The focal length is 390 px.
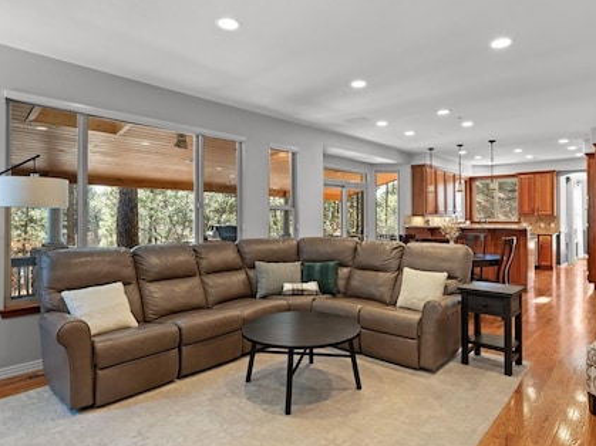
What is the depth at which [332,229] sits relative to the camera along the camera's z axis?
26.4 ft

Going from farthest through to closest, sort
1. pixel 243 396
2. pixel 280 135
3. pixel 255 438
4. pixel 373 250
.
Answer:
pixel 280 135
pixel 373 250
pixel 243 396
pixel 255 438

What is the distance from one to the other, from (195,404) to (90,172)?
8.46 ft

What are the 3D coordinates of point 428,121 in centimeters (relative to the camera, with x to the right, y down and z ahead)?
(200, -154, 572)

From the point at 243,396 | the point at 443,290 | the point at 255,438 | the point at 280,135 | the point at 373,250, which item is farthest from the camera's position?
the point at 280,135

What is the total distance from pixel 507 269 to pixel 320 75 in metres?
4.06

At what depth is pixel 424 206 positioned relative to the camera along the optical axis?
334 inches

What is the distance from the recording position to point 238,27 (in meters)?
3.02

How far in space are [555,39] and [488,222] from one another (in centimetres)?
800

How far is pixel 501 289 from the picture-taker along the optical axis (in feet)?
10.8

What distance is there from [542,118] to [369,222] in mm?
4047

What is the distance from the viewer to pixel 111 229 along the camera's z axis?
426cm

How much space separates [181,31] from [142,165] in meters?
1.89

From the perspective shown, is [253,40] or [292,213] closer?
[253,40]

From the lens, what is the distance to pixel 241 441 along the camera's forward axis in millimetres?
2378

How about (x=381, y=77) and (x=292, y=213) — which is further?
(x=292, y=213)

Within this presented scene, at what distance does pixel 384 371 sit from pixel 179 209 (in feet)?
9.75

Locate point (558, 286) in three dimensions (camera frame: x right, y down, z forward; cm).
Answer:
(494, 119, 700)

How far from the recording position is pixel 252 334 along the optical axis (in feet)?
9.61

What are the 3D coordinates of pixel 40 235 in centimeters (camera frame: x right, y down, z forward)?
(-237, 11, 383)

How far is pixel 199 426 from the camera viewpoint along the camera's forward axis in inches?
101

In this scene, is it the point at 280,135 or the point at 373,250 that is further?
the point at 280,135

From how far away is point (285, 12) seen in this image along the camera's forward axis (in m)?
2.75
